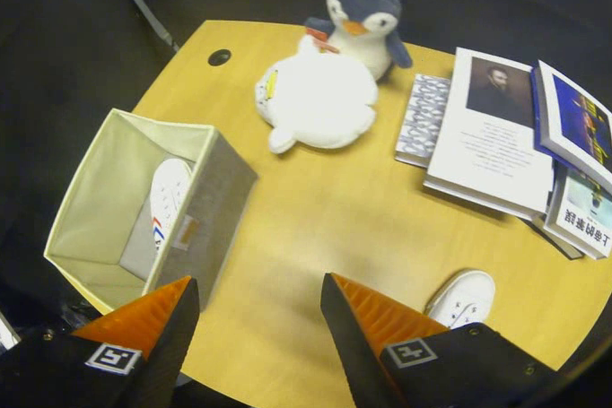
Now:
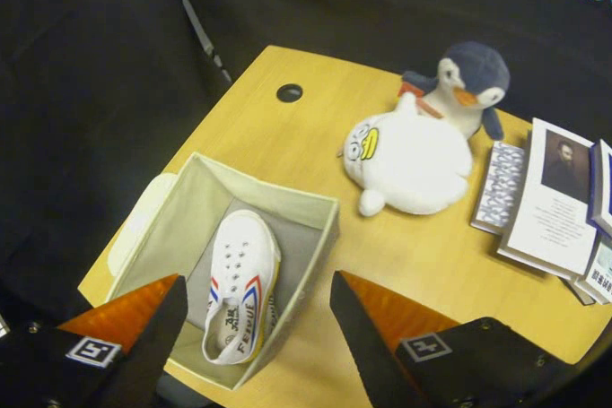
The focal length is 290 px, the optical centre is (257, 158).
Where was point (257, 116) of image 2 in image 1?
[190, 81]
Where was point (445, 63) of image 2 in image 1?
[330, 0]
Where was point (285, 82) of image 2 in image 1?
[217, 49]
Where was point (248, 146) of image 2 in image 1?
[181, 109]
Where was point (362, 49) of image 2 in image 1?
[286, 11]
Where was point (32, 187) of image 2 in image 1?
[12, 176]
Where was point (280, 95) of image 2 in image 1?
[211, 61]
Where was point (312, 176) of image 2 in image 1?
[235, 125]
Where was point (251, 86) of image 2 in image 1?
[188, 57]
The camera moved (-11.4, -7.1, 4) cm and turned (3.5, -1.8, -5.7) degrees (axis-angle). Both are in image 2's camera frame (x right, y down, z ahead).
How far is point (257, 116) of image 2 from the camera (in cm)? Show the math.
Same point in image 1: (190, 81)
Lens distortion: too large to triangulate
Depth by eye ≈ 60.6 cm
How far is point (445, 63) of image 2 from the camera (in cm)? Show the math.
Same point in image 1: (330, 0)
Lens distortion: too large to triangulate
Depth by eye ≈ 29.8 cm
